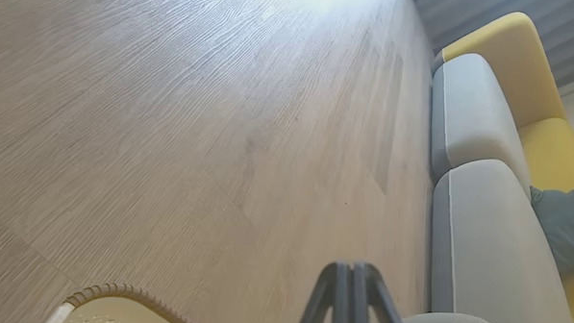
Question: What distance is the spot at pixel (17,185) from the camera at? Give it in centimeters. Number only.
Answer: 56.1

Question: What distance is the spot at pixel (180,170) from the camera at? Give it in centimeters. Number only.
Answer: 77.1

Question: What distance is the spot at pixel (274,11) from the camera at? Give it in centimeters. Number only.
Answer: 130.8

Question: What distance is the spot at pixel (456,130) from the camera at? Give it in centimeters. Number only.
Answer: 197.3

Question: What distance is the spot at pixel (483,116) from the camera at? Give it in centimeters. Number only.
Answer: 196.2

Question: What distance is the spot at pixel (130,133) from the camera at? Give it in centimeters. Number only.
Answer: 72.4

